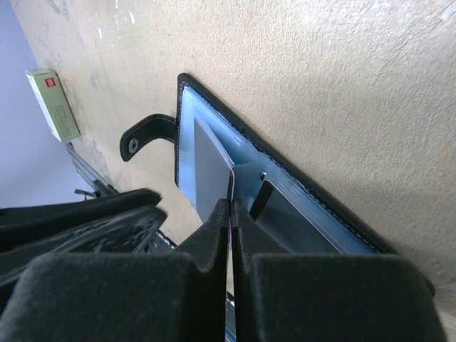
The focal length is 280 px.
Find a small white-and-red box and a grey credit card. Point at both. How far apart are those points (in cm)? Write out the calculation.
Small white-and-red box: pixel (53, 103), depth ≈ 44.6 cm
Grey credit card: pixel (210, 167), depth ≈ 16.1 cm
Difference in the image plane ≈ 29.7 cm
Depth difference = 44.6 - 16.1 = 28.5 cm
Distance = √(difference in the image plane² + depth difference²) = √(29.7² + 28.5²) = 41.2 cm
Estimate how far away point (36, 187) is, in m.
0.642
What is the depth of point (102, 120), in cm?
34.6
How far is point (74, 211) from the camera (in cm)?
14.8
